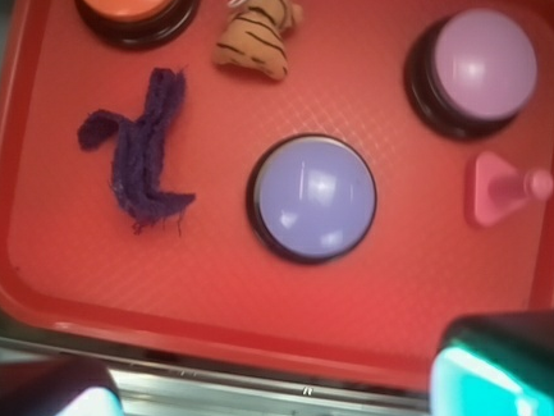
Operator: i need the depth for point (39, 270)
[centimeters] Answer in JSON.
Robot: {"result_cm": 27.9}
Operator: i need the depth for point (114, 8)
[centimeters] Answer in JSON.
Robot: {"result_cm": 26.4}
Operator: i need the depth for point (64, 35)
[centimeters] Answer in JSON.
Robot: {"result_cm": 29.1}
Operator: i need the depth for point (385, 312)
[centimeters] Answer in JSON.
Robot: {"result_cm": 28.7}
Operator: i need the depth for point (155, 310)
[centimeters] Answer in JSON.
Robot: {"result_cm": 28.1}
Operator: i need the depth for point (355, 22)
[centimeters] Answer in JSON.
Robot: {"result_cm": 29.9}
